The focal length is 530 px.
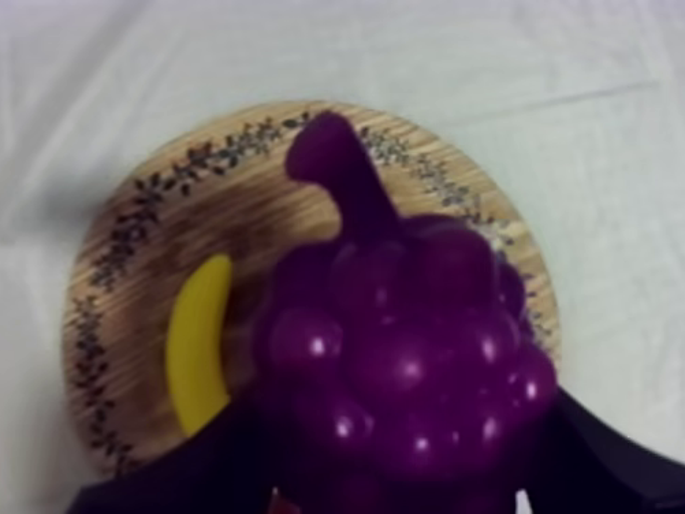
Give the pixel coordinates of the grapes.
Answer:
(393, 358)

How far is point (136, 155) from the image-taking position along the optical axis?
0.333 meters

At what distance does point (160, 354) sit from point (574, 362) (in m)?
0.282

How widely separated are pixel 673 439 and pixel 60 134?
521mm

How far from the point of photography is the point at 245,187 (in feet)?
1.068

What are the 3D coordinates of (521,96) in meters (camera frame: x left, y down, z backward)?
(-0.127, -0.116, -0.352)

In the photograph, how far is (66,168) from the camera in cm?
32.9

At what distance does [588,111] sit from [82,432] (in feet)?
1.400

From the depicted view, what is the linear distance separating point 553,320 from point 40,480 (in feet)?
1.251

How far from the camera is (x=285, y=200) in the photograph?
0.329m

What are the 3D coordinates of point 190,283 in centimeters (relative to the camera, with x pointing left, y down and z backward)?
(9.1, 1.6, -31.0)

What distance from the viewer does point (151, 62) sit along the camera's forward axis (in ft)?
1.119

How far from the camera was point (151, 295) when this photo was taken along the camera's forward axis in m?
0.321

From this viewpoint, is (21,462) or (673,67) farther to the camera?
(673,67)

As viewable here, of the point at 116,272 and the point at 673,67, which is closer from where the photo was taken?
the point at 116,272

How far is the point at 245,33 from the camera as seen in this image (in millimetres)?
349

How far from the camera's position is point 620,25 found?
14.36 inches
